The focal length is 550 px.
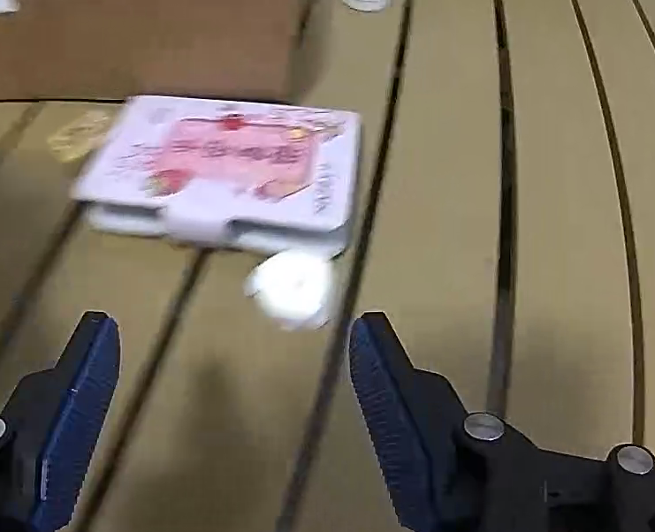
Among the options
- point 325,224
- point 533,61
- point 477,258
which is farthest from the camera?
point 533,61

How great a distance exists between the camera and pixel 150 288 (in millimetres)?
193

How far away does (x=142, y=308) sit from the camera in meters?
0.188

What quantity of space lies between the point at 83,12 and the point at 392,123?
0.487ft

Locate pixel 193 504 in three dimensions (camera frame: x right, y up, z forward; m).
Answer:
(-0.038, -0.075, 0.155)

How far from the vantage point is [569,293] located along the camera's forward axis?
199 millimetres

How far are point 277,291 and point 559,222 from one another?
0.123 meters

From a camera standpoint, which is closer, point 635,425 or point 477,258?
point 635,425

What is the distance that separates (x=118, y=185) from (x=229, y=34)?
3.07 inches

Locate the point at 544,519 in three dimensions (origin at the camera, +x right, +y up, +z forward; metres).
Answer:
(0.031, -0.036, 0.066)

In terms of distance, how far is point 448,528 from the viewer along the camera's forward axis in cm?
7.2

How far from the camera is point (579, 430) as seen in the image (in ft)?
0.558

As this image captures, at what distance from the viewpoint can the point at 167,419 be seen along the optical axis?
0.553 feet

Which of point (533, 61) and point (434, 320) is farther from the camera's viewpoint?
point (533, 61)

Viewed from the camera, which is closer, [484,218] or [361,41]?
[484,218]

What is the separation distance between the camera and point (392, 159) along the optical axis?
0.233 metres

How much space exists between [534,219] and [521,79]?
0.303 feet

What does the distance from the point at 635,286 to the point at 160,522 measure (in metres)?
0.195

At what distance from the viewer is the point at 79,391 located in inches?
3.29

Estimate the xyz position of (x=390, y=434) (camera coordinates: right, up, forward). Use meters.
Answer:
(0.012, -0.030, 0.093)

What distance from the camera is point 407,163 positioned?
0.759 feet

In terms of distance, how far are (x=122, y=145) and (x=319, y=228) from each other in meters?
0.090

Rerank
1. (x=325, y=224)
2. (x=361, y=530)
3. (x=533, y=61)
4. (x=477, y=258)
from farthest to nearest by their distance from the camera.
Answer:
1. (x=533, y=61)
2. (x=477, y=258)
3. (x=325, y=224)
4. (x=361, y=530)
